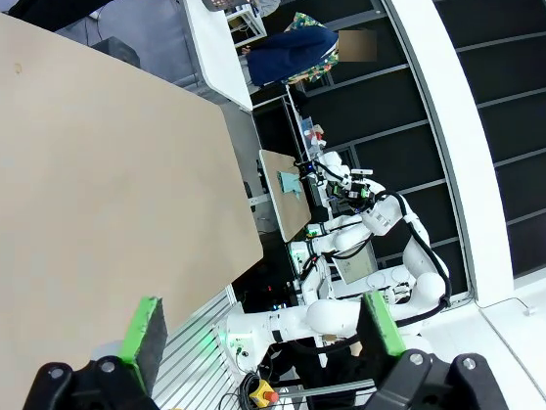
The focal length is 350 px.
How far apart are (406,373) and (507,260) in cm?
523.4

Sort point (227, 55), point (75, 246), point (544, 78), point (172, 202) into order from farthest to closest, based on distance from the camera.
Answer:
1. point (544, 78)
2. point (227, 55)
3. point (172, 202)
4. point (75, 246)

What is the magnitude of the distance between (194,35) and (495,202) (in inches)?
175.16

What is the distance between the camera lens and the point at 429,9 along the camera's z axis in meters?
4.04

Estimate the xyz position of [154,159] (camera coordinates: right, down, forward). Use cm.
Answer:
(-26.5, -10.3, 76.0)

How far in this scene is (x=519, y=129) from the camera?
3967 mm

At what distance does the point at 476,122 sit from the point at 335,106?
1980 mm

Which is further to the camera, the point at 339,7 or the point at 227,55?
the point at 339,7

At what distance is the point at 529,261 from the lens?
413.2cm

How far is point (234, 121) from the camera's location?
3968 millimetres

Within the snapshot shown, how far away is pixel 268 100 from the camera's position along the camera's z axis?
4.58m

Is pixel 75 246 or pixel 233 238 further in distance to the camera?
pixel 233 238

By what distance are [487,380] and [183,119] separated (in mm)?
976

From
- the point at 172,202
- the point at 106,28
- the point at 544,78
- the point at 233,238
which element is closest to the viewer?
the point at 172,202

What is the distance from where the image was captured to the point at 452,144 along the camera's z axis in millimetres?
4238

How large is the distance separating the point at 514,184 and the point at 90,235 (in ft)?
16.65

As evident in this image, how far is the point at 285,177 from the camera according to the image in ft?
8.35

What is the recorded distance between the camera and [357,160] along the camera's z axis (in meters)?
4.86

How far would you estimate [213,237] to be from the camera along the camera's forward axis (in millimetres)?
951

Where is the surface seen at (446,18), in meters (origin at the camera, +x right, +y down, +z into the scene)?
(2.396, -2.551, 4.000)

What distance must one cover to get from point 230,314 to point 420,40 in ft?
14.69

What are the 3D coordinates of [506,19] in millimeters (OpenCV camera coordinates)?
(3323, -2618, 3762)

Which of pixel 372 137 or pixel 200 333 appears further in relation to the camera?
pixel 372 137
